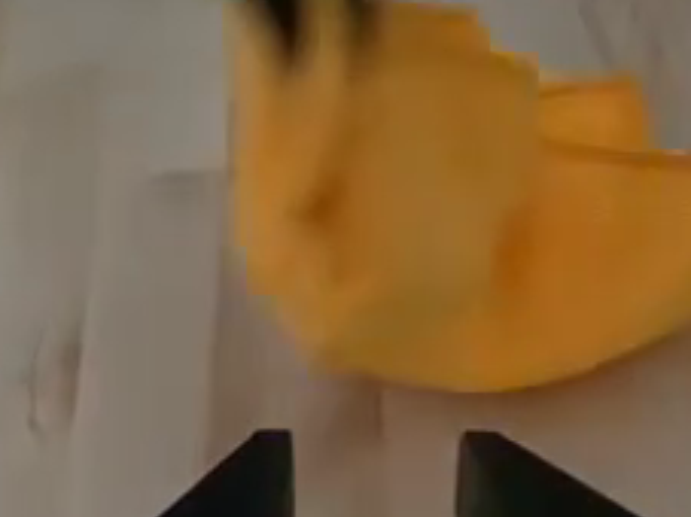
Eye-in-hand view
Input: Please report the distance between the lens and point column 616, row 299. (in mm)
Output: 252
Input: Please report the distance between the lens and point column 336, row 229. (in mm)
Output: 209
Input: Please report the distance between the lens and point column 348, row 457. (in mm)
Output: 271
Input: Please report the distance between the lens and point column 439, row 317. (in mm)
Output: 242
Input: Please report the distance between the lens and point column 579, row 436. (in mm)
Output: 267
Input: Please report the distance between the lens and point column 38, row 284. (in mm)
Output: 323
